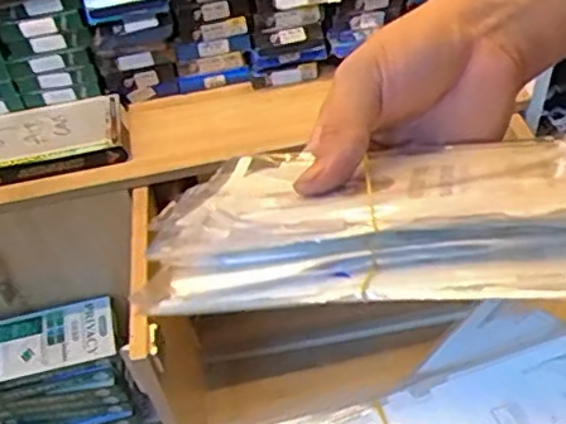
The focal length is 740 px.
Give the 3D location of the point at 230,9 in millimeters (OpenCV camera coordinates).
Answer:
(-59, -228, 830)

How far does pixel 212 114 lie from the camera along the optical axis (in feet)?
2.92

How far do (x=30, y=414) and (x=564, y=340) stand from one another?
0.89 m

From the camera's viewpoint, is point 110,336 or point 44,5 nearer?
point 44,5

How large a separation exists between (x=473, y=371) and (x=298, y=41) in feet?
2.04

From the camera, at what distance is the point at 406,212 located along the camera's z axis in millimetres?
282

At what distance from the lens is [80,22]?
31.88 inches

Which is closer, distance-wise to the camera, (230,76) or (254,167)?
(254,167)

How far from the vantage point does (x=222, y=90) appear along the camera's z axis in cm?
91.0

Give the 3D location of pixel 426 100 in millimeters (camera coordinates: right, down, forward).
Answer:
(70, -54, 359)

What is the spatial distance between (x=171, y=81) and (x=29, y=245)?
271 millimetres

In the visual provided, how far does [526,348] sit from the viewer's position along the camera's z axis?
30.5cm

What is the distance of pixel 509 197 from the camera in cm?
28.9

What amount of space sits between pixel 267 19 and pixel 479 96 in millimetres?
522

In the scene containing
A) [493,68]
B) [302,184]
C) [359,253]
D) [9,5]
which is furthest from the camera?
[9,5]

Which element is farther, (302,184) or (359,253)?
(302,184)

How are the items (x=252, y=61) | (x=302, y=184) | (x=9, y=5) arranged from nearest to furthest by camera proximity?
(x=302, y=184) → (x=9, y=5) → (x=252, y=61)

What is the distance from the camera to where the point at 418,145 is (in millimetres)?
365

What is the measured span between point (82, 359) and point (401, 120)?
2.366 feet

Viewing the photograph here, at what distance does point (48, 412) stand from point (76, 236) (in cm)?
26.7

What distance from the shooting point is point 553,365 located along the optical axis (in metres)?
0.30

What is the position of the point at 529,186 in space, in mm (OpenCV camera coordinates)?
(98, -10, 295)

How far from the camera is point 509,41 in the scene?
0.36m
